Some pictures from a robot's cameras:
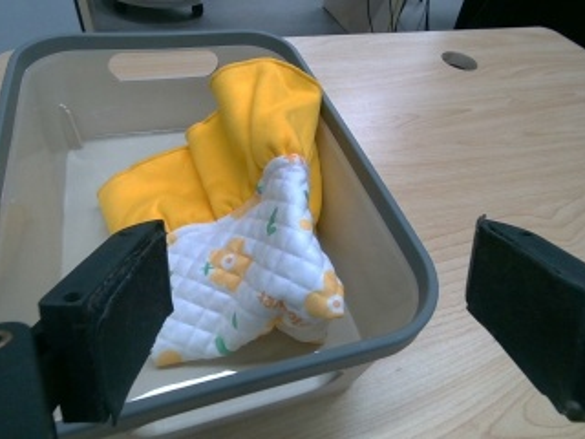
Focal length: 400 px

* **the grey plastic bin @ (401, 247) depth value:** 20.1 cm
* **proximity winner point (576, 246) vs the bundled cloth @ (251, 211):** The bundled cloth @ (251, 211)
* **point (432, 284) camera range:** 17.9 cm
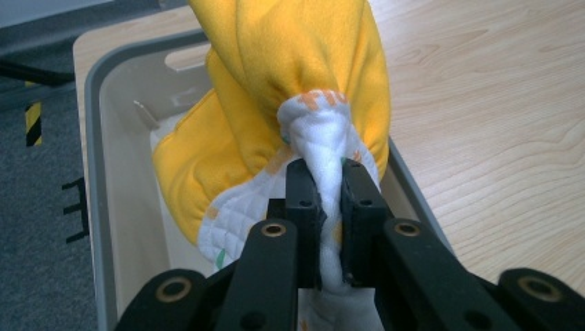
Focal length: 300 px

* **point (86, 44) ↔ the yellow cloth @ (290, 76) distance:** 40.0 cm
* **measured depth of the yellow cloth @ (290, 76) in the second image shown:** 9.2 cm
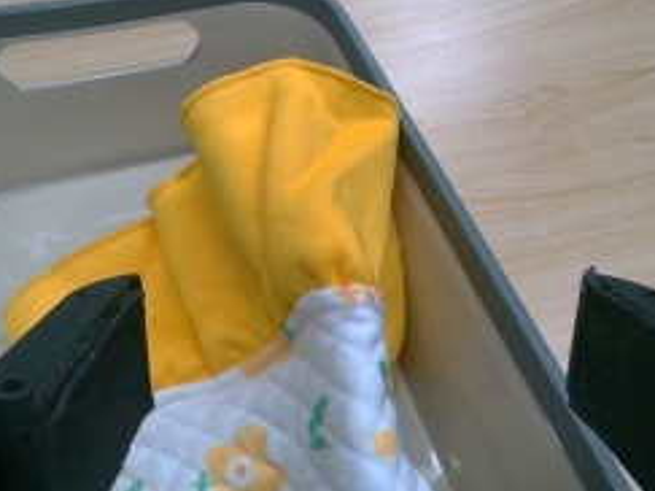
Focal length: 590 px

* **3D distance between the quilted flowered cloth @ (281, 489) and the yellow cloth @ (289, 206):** 8.1 cm
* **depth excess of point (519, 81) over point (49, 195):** 8.8 cm
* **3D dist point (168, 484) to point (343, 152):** 11.7 cm
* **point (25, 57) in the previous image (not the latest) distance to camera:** 118.9 cm
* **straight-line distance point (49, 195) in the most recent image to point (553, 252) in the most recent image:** 24.8 cm
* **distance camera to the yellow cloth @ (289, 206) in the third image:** 16.2 cm
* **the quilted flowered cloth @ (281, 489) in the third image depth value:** 16.4 cm
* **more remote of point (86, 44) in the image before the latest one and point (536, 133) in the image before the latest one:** Point (86, 44) in the image before the latest one
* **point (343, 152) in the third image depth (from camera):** 17.8 cm
